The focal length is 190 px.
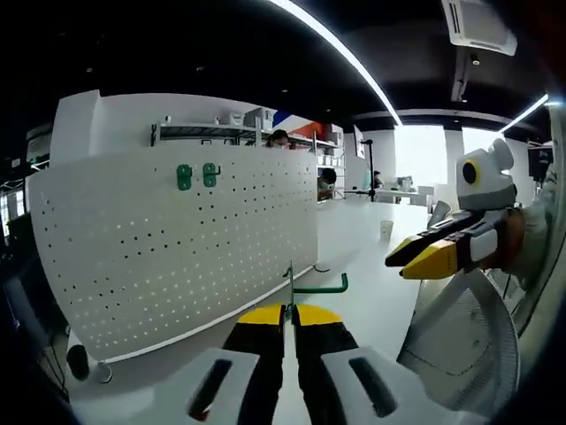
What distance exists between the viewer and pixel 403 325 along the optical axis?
0.293m

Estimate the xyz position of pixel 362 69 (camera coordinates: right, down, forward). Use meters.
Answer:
(1.045, -2.022, 1.825)

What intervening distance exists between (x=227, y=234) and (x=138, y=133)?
2692mm

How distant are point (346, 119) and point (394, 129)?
1.542 m

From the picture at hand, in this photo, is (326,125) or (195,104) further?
(326,125)

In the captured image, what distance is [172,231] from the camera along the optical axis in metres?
0.275

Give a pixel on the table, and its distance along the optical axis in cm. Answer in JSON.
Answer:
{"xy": [372, 292], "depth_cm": 43.3}

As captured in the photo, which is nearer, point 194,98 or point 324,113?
point 194,98

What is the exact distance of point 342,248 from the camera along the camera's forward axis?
29.63 inches

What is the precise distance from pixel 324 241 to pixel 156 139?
203.1 centimetres

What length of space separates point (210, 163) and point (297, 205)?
27.2cm

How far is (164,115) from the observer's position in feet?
6.632

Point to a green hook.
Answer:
(327, 290)

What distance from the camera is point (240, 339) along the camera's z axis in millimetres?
64

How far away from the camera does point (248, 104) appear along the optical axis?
308.5cm

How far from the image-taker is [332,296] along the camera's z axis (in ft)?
1.458

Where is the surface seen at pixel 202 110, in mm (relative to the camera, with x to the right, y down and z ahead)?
(-1364, -1719, 2458)

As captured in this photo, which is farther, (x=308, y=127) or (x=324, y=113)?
(x=308, y=127)

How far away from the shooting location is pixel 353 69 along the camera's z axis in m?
2.247
